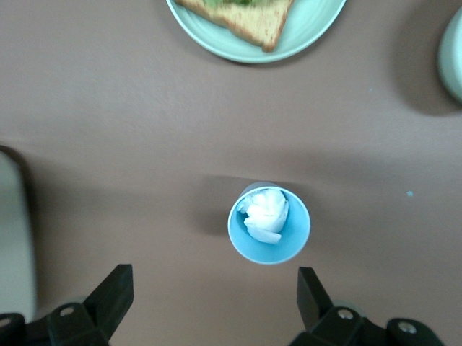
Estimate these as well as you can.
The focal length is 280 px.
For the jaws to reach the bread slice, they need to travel 4 centimetres to the right, 21 centimetres up and 14 centimetres forward.
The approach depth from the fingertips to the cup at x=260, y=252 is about 12 centimetres.
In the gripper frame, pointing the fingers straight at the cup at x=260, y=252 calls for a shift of 4 centimetres to the right and 3 centimetres down.
